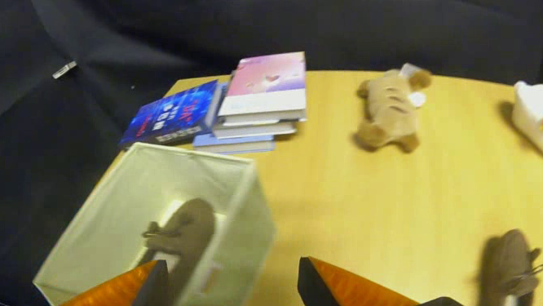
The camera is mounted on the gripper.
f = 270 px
Operator: Taking depth into account, what's the distance between the surface at (236, 39) and the surface at (431, 9) (cm)?
Robot: 58.9 centimetres
Operator: Quick one: the surface at (55, 88) nearer the lens than the surface at (431, 9)?
Robot: no
Operator: What's the depth of the surface at (92, 55) in this frame (cm)?
Robot: 77.8 centimetres
